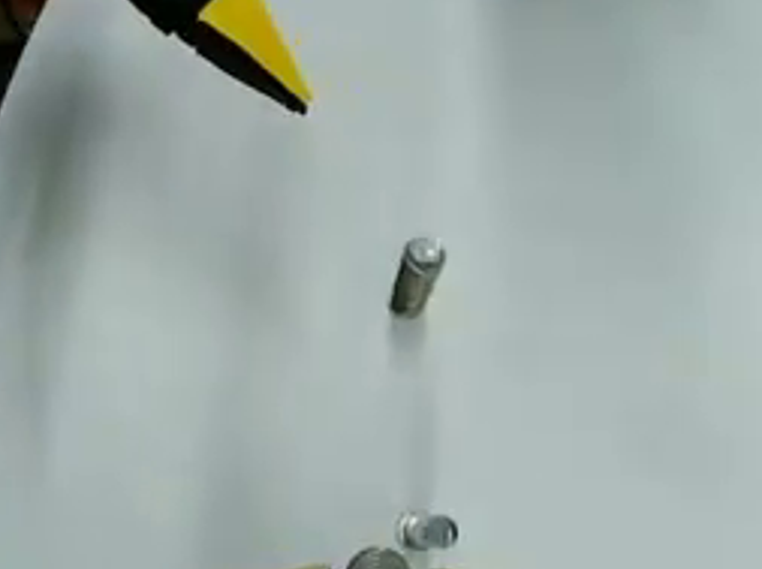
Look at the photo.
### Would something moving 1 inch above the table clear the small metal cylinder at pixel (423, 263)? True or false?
false

